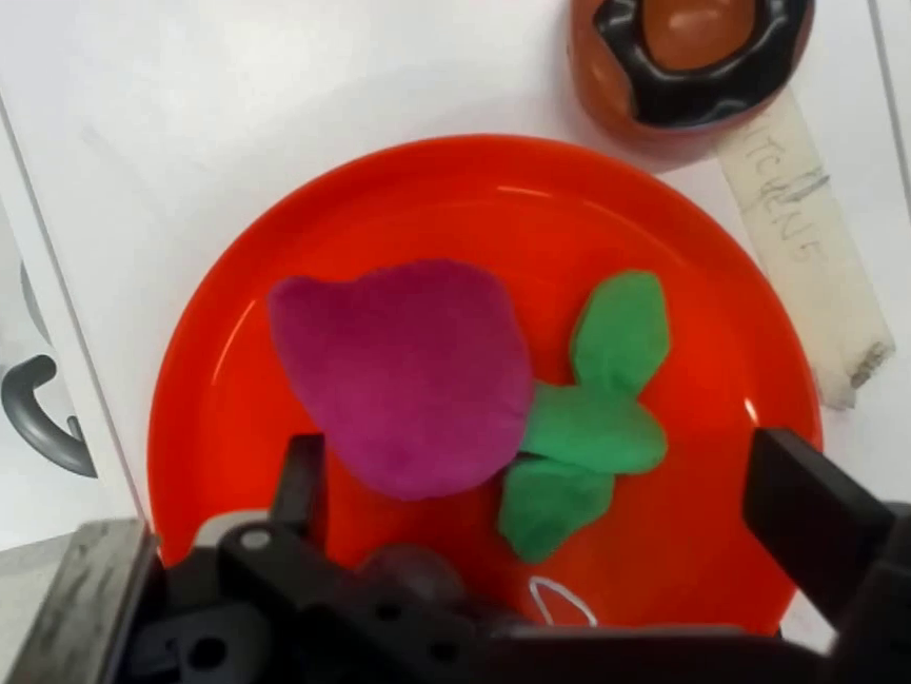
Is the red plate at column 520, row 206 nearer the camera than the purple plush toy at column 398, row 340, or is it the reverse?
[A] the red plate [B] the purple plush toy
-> [B]
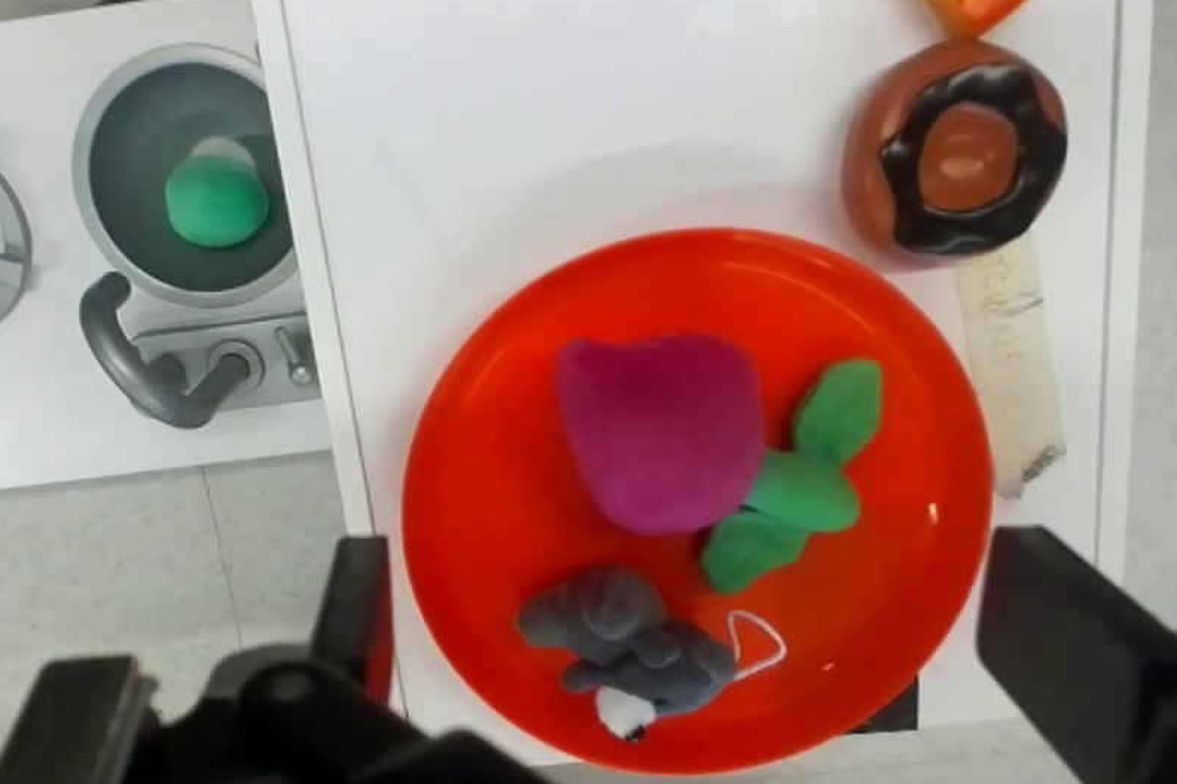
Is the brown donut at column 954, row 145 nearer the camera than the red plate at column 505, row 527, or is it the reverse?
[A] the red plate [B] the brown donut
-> [B]
